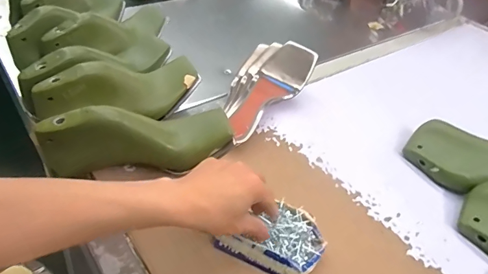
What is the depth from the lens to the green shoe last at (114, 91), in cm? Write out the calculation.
Edge pixels: (31, 93), (194, 84)
True size across the view ~ 23.9 cm
Size in the image = sqrt((194 - 31)**2 + (93 - 84)**2) = 163 px
Focal length ~ 390 px
Depth = focal length * true size / size in the image = 390 * 23.9 / 163 = 57.2 cm
